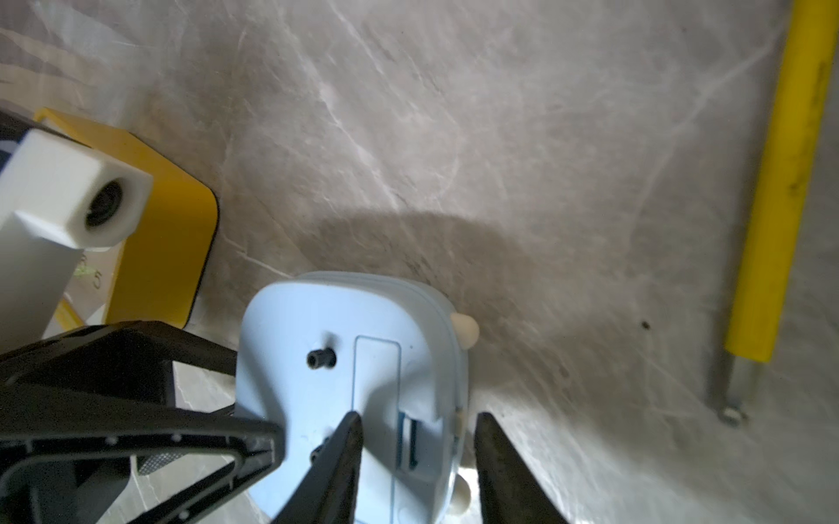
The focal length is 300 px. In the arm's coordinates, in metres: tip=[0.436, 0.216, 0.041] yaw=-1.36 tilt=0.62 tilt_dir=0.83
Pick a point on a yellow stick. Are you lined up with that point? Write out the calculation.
Yellow stick: pixel (767, 275)
Spot straight below the gripper: (419, 428)
Offset right in the image ≈ 0.096 m
Offset up in the image ≈ 0.047 m
Image right, in the arm's axes = (cos(yaw), sin(yaw)) = (cos(-1.36), sin(-1.36)) = (0.209, -0.978)
Image up, in the arm's axes = (-sin(yaw), cos(yaw)) = (0.978, 0.209)
Move = offset right × image right + offset up × image up = 0.096 × (0.209, -0.978) + 0.047 × (0.978, 0.209) = (0.066, -0.084) m
Goal = tip + move = (0.436, 0.216) + (0.066, -0.084) = (0.502, 0.132) m
Length of the move = √(0.066² + (-0.084)²) = 0.107 m
Lined up (within 0.02 m)? 0.107 ≥ 0.02, so no
